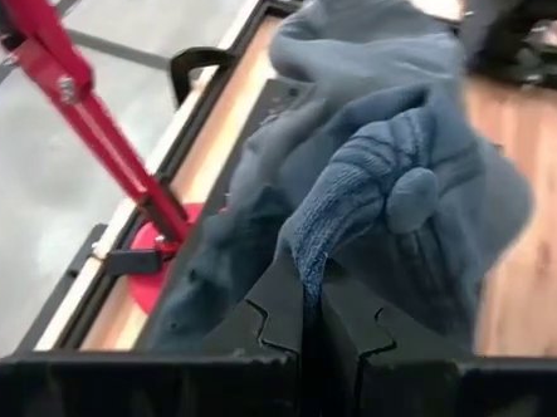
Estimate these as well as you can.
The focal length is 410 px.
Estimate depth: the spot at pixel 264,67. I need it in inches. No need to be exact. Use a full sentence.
The depth of the spot at pixel 264,67 is 24 in.

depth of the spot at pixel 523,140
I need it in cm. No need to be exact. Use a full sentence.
The z-distance from the camera to the spot at pixel 523,140 is 57 cm.

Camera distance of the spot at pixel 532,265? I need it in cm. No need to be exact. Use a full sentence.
The camera is separated from the spot at pixel 532,265 by 49 cm.

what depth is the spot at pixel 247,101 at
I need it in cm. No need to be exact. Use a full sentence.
From where the picture was taken, the spot at pixel 247,101 is about 59 cm away.

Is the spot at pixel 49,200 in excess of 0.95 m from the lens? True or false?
true

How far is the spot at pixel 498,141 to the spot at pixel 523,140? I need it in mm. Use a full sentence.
Taking depth into account, the spot at pixel 498,141 and the spot at pixel 523,140 are 36 mm apart.

